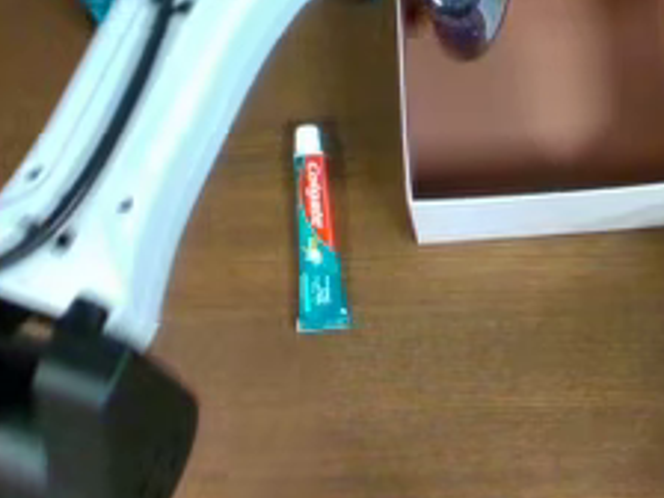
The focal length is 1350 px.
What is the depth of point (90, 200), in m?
0.459
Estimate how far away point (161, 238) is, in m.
0.480
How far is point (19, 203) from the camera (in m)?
0.459
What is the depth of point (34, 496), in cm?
48.3
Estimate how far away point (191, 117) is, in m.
0.478
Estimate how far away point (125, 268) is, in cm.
45.4
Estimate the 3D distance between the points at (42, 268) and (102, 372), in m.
0.043
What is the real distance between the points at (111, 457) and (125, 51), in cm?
13.9
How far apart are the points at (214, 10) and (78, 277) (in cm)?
10.6
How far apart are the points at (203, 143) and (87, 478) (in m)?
0.122
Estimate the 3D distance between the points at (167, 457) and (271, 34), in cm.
16.5
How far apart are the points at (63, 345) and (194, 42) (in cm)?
11.4
